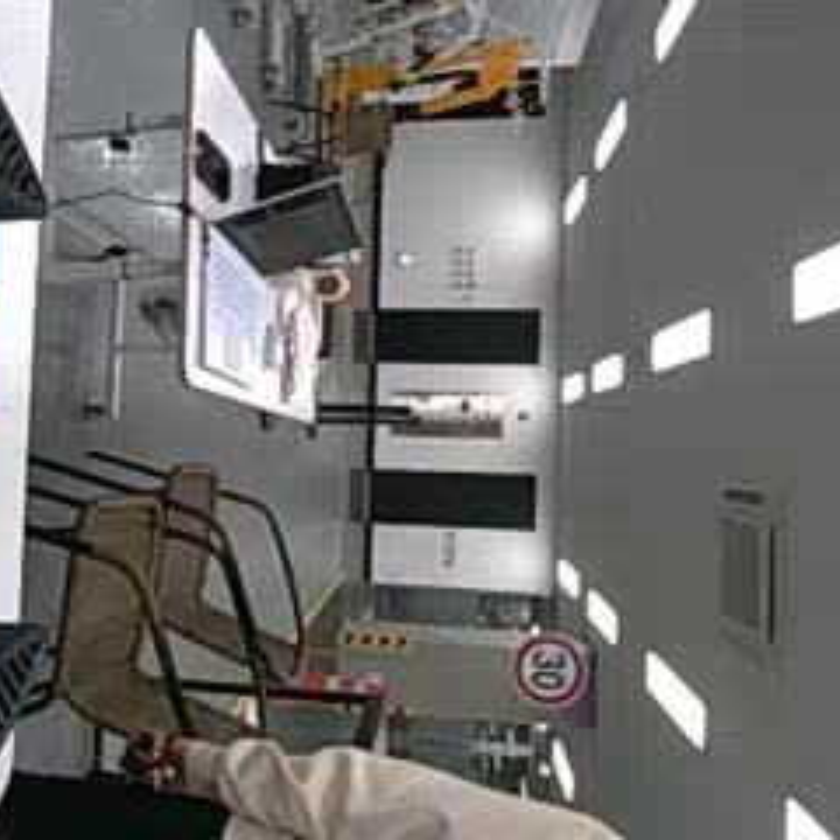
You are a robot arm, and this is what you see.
**Any idea how wide the red-rimmed round sign located at (551, 670) is?**
47 cm.

